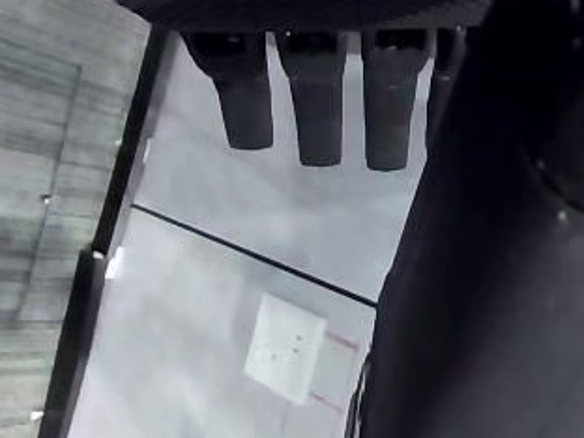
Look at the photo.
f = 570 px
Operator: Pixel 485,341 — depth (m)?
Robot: ~0.056 m.
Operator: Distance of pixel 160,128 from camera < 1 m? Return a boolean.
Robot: True
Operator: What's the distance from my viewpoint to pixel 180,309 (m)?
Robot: ~0.755 m.
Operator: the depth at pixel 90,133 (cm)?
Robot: ~81.4 cm.
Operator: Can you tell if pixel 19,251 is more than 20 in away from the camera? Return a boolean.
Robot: True
